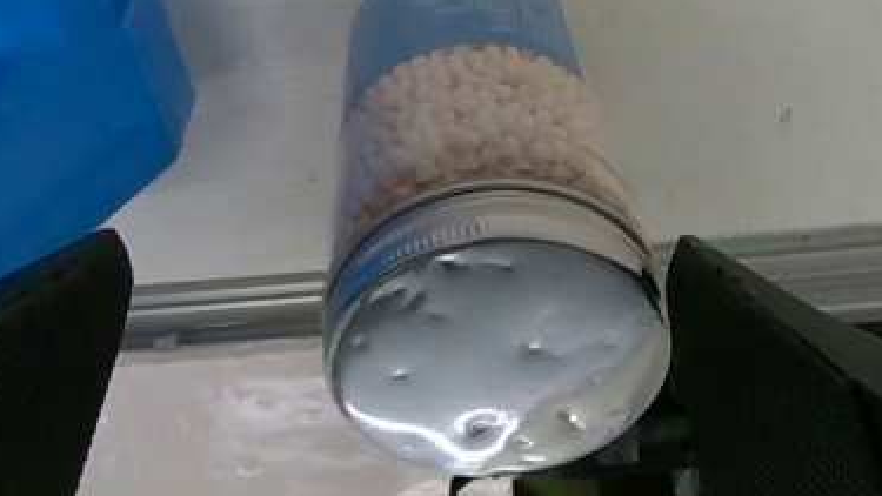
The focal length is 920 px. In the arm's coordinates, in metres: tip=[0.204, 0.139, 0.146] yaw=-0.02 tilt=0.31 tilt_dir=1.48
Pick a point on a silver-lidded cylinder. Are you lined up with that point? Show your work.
Silver-lidded cylinder: pixel (495, 327)
Where the gripper would land: (396, 257)
Gap right in the picture ≈ 0.016 m
Gap up in the picture ≈ -0.005 m
Picture right, in the arm's axes = (cos(yaw), sin(yaw)) = (cos(-0.02), sin(-0.02)) = (1.000, -0.020)
Picture up, in the arm's axes = (-sin(yaw), cos(yaw)) = (0.020, 1.000)
Move = gap right · picture right + gap up · picture up = 0.016 · (1.000, -0.020) + (-0.005) · (0.020, 1.000) = (0.016, -0.005) m
New position = tip + move = (0.204, 0.139) + (0.016, -0.005) = (0.220, 0.134) m
Distance to move = √(0.016² + (-0.005)²) = 0.017 m
Lined up (within 0.02 m)? 0.017 < 0.02, so yes
